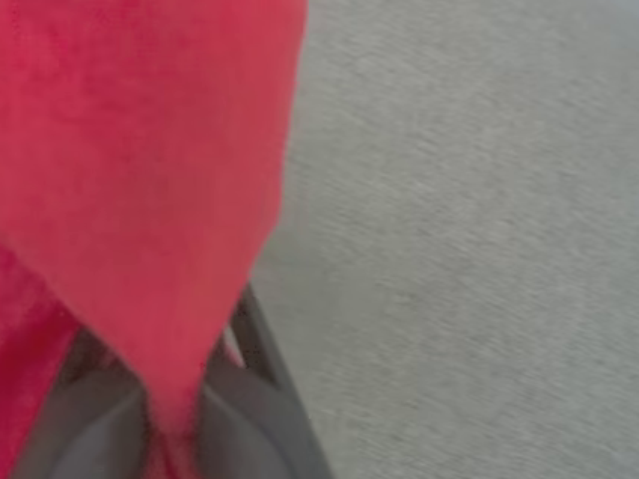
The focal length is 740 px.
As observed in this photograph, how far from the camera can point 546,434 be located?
0.267 metres

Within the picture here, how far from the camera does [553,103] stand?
30.6 cm

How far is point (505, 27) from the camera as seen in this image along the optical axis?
30.8 centimetres

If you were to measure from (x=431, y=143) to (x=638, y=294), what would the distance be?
9.2 centimetres

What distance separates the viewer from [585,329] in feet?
0.929

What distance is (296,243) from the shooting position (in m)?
0.242

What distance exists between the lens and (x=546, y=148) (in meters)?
0.298

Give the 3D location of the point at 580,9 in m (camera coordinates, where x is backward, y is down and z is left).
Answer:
(-0.330, -0.098, -0.109)

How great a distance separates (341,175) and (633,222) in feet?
0.393

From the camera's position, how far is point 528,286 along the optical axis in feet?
0.910

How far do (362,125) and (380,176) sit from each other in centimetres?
1.9

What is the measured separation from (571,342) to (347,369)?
0.085 metres

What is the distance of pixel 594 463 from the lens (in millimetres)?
272

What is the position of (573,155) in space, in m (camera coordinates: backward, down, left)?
(-0.302, -0.033, -0.094)

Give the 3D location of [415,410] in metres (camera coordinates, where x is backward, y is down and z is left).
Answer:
(-0.248, 0.052, -0.028)

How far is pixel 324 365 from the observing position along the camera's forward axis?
0.238 metres
